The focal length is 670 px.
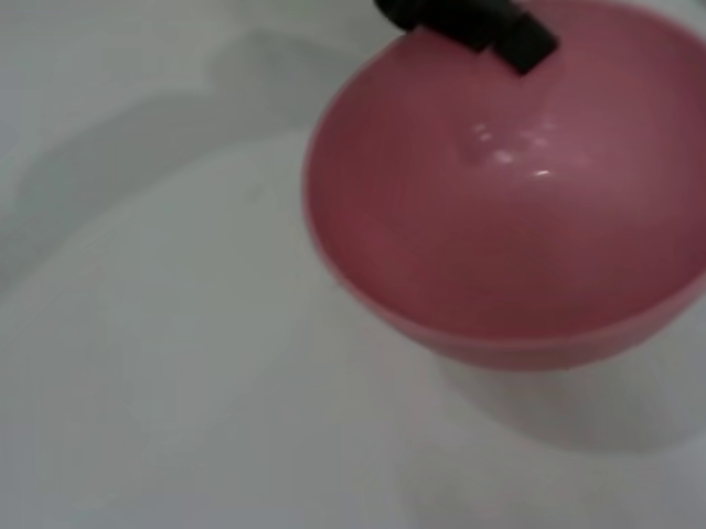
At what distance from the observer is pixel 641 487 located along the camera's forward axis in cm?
27.8

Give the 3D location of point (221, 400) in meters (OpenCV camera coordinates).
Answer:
(-0.064, 0.062, 0.307)

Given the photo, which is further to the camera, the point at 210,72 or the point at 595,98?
the point at 210,72

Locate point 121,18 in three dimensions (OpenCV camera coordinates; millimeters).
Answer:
(-162, -169, 459)

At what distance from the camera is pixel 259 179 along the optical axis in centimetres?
37.7

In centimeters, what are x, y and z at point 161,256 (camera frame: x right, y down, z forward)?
(-10.4, -0.5, 35.2)

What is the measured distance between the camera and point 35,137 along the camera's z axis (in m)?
0.403

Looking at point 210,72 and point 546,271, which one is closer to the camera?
point 546,271

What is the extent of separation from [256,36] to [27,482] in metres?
0.297

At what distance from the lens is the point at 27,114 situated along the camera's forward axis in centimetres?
41.4

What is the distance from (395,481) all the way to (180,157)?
0.221 metres

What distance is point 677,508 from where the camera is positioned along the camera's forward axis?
27.3cm

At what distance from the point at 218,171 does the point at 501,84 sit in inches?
6.56

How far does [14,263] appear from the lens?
35.4cm

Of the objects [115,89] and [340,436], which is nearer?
[340,436]

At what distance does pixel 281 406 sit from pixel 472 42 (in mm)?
182

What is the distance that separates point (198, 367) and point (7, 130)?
8.21 inches

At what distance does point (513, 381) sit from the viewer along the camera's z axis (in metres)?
0.305

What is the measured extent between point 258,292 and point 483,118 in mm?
139

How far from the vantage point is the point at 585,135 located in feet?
0.989

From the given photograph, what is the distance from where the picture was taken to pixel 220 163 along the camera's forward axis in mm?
385
